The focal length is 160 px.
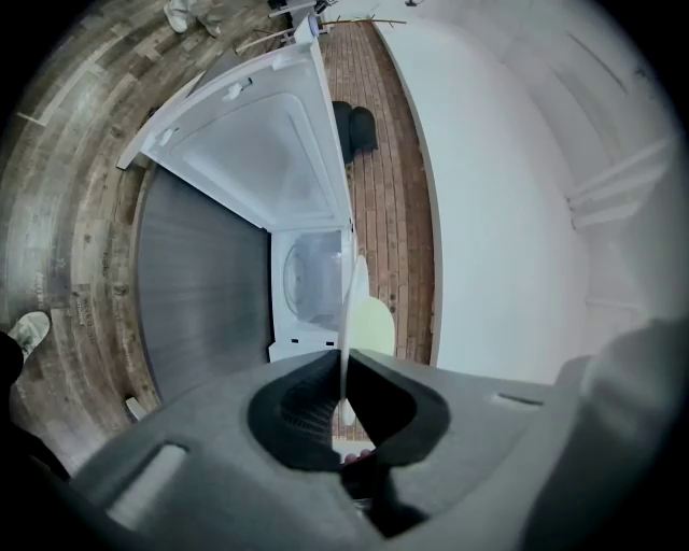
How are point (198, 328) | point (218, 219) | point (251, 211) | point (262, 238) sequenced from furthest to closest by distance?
point (262, 238) > point (251, 211) > point (218, 219) > point (198, 328)

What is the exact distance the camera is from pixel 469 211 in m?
0.718

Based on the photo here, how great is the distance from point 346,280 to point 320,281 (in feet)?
0.832

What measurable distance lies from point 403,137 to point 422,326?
4.106ft

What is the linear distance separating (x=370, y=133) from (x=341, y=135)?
0.180 metres

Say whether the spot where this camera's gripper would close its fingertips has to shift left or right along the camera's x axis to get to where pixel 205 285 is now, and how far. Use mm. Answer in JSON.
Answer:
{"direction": "left", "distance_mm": 269}

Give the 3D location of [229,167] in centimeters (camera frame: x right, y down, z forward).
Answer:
(-16.9, -15.8, 18.4)

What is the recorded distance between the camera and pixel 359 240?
915 millimetres

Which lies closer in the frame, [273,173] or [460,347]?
[273,173]

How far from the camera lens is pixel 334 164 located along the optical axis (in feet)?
0.662

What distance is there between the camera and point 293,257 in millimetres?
520

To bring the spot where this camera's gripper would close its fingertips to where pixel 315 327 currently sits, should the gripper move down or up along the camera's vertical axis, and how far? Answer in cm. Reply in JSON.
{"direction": "down", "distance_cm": 10.9}

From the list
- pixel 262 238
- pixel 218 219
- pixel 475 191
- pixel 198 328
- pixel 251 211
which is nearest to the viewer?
pixel 198 328

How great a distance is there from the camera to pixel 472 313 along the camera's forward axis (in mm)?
716

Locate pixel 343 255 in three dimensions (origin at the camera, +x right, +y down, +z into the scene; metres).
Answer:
(-0.001, -0.050, 0.425)

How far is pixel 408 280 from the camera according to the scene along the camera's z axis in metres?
0.882

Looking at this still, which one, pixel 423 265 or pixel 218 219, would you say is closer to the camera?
pixel 218 219

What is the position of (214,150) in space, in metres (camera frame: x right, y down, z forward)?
(-0.167, -0.161, 0.144)

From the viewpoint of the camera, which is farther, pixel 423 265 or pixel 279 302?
pixel 423 265

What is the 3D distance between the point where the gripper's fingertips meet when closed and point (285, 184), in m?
0.272

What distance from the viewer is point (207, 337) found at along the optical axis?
24.4 centimetres

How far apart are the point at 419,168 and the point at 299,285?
39.50 inches

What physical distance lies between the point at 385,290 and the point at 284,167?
80.3cm

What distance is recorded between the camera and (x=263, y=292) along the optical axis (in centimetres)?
43.9

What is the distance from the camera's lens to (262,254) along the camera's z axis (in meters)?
0.435

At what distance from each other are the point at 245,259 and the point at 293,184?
23.0 centimetres

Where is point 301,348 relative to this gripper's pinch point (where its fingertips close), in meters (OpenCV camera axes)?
(-0.130, 0.159, 0.325)
